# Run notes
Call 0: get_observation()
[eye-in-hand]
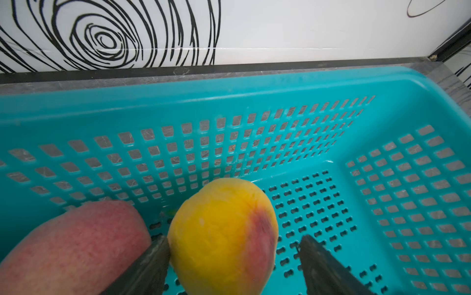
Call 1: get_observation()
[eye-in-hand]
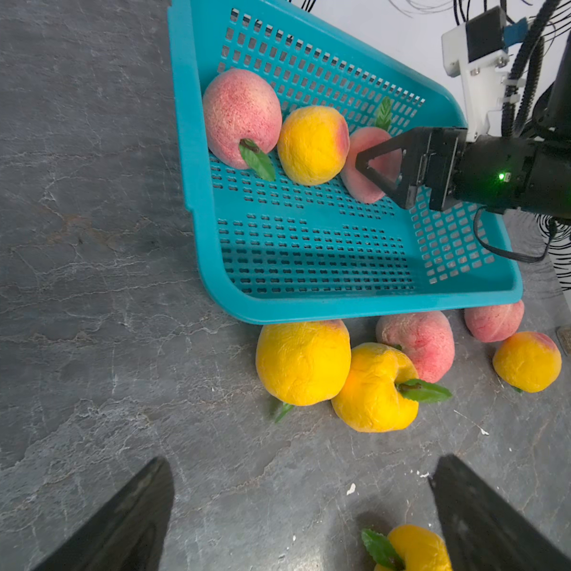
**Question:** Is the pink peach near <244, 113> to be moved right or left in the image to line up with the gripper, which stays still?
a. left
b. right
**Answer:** b. right

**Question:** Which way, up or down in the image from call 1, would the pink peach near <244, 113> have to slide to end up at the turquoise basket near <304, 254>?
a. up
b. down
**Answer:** b. down

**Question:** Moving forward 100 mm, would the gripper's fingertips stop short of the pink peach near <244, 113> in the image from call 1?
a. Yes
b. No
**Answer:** a. Yes

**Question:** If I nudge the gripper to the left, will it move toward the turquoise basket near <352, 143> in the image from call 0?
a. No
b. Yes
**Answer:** a. No

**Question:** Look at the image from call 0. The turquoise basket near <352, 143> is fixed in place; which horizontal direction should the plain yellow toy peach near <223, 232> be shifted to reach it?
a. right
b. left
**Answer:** a. right

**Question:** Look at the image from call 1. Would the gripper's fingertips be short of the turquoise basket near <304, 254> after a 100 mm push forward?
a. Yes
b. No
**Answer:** a. Yes

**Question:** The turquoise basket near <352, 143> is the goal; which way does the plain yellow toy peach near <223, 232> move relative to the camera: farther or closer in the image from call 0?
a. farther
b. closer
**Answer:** a. farther

